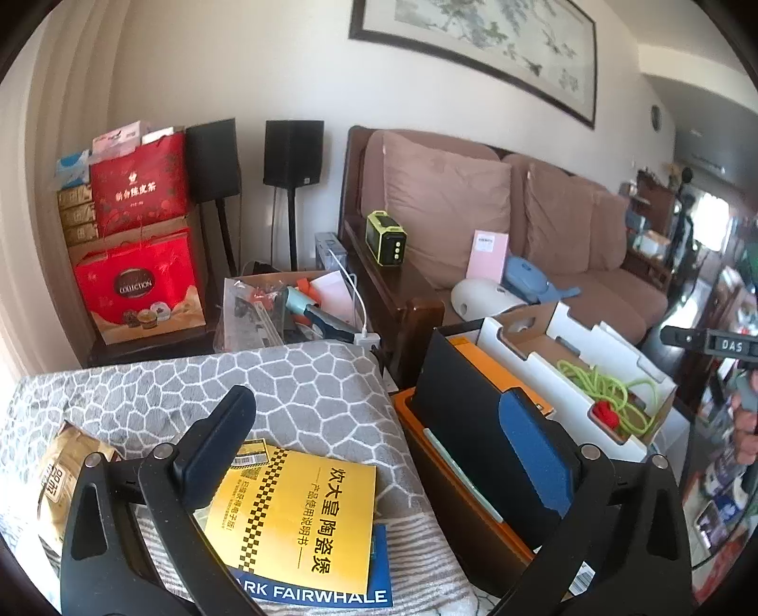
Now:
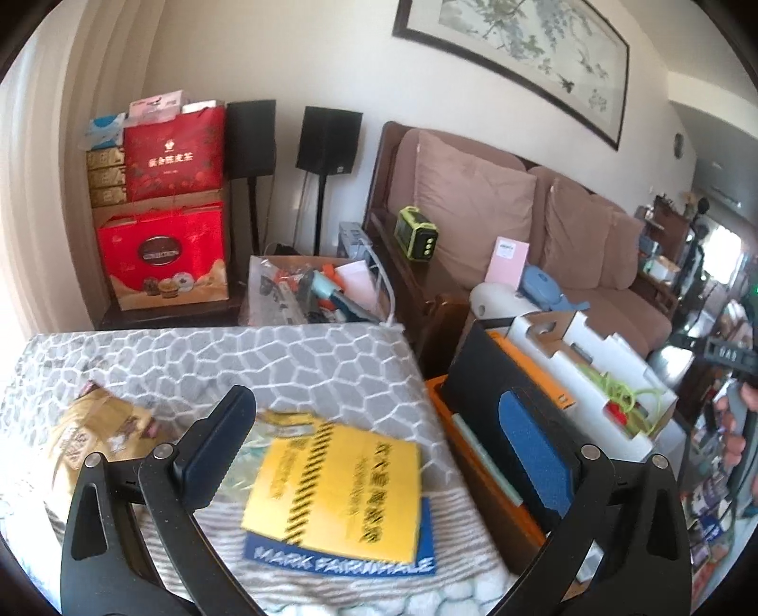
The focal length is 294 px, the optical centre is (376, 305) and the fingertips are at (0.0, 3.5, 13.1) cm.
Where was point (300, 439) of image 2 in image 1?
[253, 468]
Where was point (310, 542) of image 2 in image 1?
[261, 572]
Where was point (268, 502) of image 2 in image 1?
[222, 531]
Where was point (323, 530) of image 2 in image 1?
[274, 560]
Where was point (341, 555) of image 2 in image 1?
[294, 584]
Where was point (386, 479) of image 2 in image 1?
[338, 508]
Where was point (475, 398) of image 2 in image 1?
[445, 410]
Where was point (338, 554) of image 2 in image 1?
[290, 583]
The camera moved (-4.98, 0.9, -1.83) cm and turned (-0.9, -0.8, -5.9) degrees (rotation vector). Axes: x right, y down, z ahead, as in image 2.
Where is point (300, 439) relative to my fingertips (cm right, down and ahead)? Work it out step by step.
In image 1: (253, 468)
Lens distortion: too large to triangulate
Estimated depth ≈ 22.5 cm
Right of the camera ≈ -6.5 cm
Down from the camera ≈ 11.4 cm
From the fingertips = (right, down, depth) − fingertips = (-6.5, 11.4, 22.5) − (0.0, 3.5, 13.1) = (-6.5, 7.9, 9.4) cm
Is that point where the fingertips would close? no
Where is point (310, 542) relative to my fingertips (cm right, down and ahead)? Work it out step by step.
In image 1: (261, 572)
Lens distortion: too large to triangulate
Estimated depth ≈ 15.0 cm
Right of the camera ≈ -4.6 cm
Down from the camera ≈ 16.5 cm
From the fingertips = (right, down, depth) − fingertips = (-4.6, 16.5, 15.0) − (0.0, 3.5, 13.1) = (-4.6, 13.0, 1.9) cm
Is that point where the fingertips would close? no
